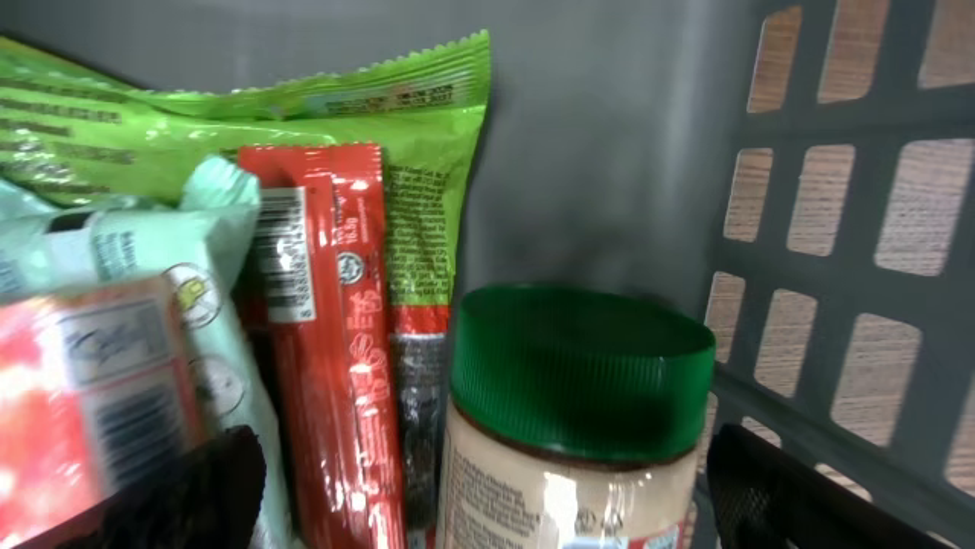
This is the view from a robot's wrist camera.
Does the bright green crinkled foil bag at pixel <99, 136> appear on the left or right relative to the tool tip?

left

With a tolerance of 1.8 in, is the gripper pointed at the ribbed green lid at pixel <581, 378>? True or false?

true

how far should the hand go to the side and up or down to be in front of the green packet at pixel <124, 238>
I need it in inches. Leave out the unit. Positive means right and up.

[-2.8, +1.4]

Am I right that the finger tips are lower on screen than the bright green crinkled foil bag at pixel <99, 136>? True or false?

true

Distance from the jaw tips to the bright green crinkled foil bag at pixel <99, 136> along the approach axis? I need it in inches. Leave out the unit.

1.9

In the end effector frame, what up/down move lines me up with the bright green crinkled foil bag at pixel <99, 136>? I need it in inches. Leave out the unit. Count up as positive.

+2.0

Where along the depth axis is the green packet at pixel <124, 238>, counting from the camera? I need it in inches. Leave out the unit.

3.8

